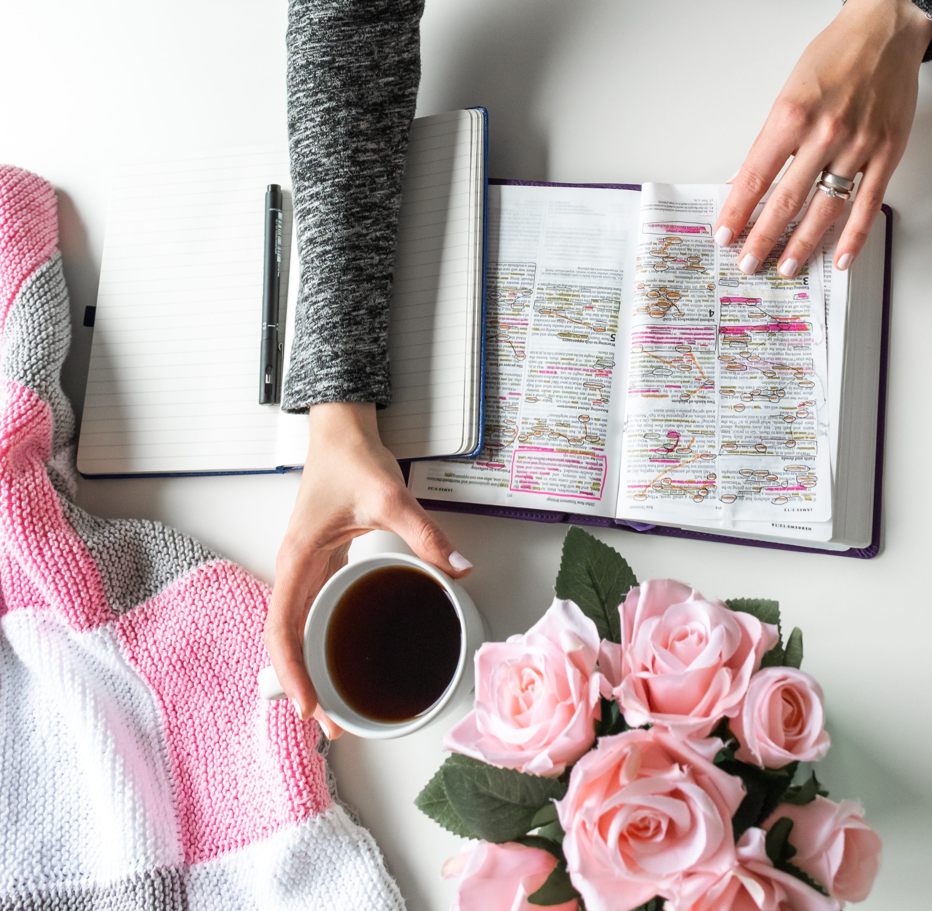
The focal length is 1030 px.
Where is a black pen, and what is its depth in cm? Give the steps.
Pixel: (270, 303)
Endpoints: (268, 403), (274, 183)
Apparent size = sqrt((274 - 268)^2 + (403 - 183)^2) = 220 px
Physical size ≈ 14.2 cm
Depth = focal length * physical size / apparent size = 1030 * 14.2 / 220 = 66.5 cm
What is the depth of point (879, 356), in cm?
60.0
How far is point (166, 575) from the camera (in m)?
0.64
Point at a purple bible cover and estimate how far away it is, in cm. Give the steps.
Pixel: (707, 537)
Endpoints: (424, 507), (883, 417)
Apparent size = sqrt((883 - 424)^2 + (507 - 417)^2) = 468 px
Physical size ≈ 27.6 cm
Depth = focal length * physical size / apparent size = 1030 * 27.6 / 468 = 60.7 cm
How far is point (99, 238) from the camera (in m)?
0.72
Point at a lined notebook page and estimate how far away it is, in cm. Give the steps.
Pixel: (434, 290)
Endpoints: (423, 455), (445, 114)
Apparent size = sqrt((445 - 423)^2 + (455 - 114)^2) = 342 px
Physical size ≈ 21.2 cm
Depth = focal length * physical size / apparent size = 1030 * 21.2 / 342 = 63.8 cm
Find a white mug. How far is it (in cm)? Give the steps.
Pixel: (320, 656)
Endpoints: (260, 688), (482, 618)
Apparent size = sqrt((482 - 260)^2 + (688 - 618)^2) = 233 px
Physical size ≈ 12.1 cm
Depth = focal length * physical size / apparent size = 1030 * 12.1 / 233 = 53.5 cm
